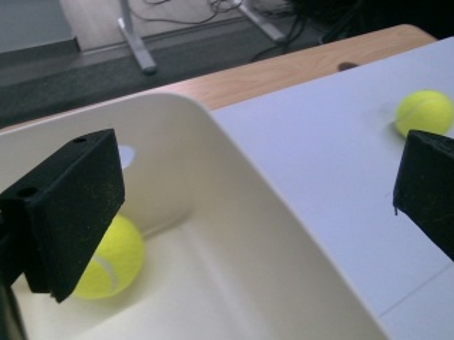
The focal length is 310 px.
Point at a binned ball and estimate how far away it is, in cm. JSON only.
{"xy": [114, 258], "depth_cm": 23.2}
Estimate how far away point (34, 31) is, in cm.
142.1
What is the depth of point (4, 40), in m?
1.389
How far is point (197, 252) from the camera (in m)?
0.287
